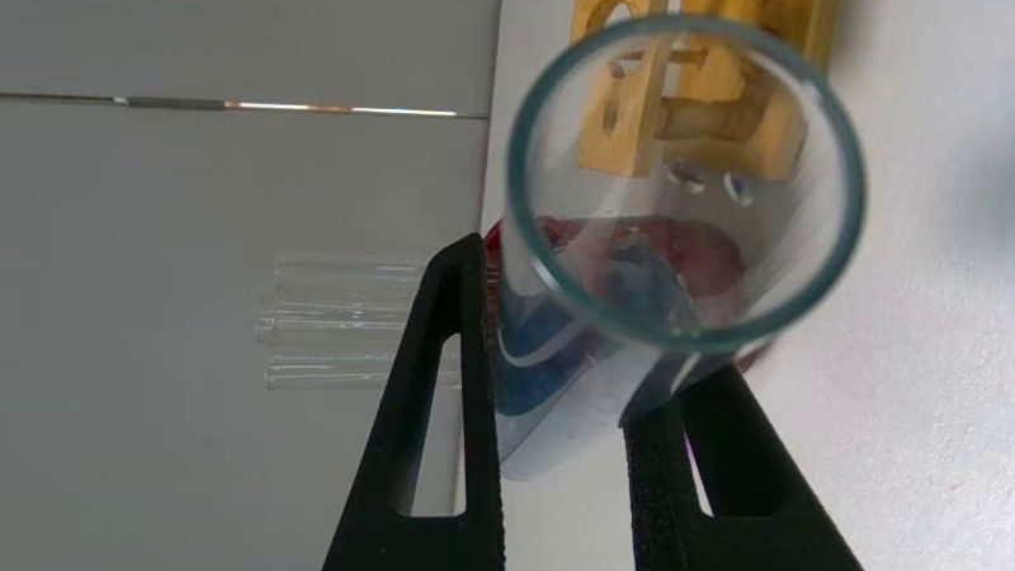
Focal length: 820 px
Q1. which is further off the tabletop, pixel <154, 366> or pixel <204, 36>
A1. Pixel <154, 366> is higher.

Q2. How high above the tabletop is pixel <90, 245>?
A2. It's 221 millimeters up.

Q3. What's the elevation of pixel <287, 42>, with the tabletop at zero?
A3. It's 127 millimeters up.

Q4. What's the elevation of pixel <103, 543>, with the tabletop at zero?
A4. It's 222 millimeters up.

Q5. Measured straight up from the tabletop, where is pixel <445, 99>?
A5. It's 32 millimeters up.

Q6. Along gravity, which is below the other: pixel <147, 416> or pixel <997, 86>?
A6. It's pixel <997, 86>.

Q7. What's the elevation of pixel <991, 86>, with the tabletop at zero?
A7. Its height is 0 millimeters.

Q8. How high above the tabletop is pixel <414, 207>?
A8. It's 47 millimeters up.

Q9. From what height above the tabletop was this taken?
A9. It's 259 millimeters up.

